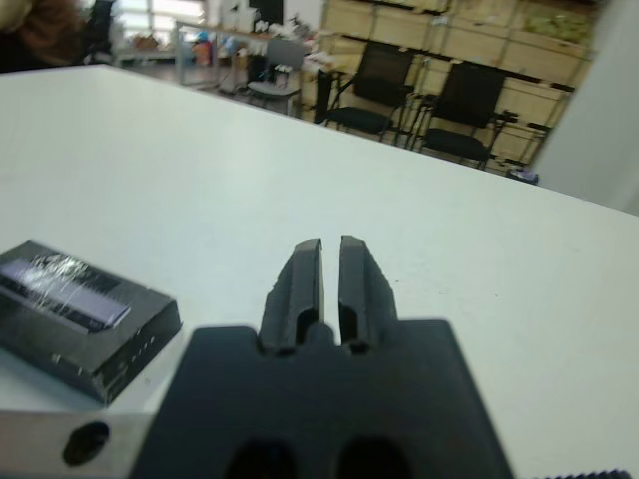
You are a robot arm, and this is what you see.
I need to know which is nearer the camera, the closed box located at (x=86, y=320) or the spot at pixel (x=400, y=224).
The closed box located at (x=86, y=320)
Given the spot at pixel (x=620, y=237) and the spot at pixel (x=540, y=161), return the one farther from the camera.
The spot at pixel (x=540, y=161)
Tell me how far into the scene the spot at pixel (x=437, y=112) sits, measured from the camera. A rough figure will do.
2077 mm
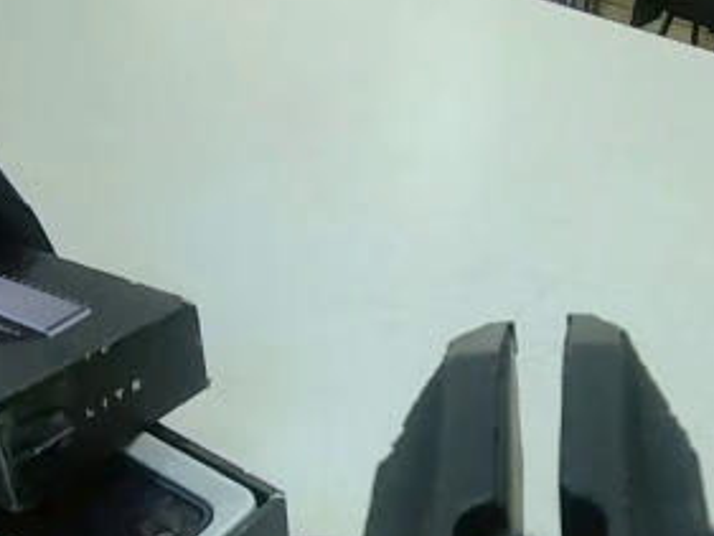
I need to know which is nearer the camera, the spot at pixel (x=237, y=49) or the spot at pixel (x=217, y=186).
The spot at pixel (x=217, y=186)
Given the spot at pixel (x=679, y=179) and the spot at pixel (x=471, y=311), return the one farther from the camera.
The spot at pixel (x=679, y=179)
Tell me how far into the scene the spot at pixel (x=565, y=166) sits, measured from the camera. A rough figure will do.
396 mm
